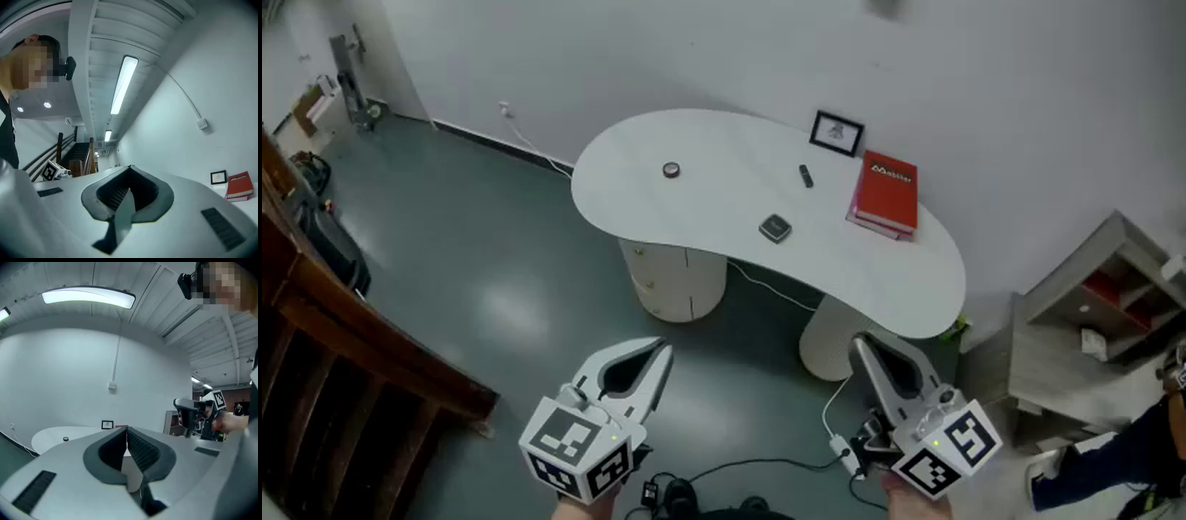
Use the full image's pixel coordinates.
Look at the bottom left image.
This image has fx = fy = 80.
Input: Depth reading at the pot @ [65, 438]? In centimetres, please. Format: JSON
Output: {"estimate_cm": 48.3}
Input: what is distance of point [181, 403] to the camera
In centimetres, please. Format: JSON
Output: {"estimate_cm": 21.2}
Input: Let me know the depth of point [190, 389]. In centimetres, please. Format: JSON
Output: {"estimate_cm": 164.0}
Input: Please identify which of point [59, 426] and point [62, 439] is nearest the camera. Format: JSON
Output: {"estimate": "point [62, 439]"}
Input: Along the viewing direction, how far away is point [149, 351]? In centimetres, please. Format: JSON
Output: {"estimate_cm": 127.2}
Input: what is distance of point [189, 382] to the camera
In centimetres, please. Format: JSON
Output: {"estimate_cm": 165.1}
